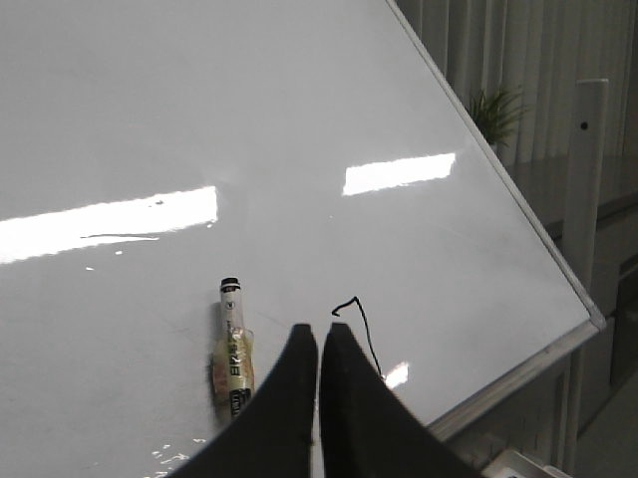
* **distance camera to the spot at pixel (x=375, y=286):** 465 millimeters.
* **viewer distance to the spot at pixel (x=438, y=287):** 508 millimeters.
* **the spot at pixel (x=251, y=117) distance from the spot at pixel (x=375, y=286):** 205 millimeters.
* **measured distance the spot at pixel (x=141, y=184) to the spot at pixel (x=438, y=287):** 305 millimeters.
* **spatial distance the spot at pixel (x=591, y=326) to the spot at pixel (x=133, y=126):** 567 millimeters.
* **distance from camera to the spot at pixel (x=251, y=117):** 487 millimeters.
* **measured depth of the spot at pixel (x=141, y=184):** 390 millimeters.
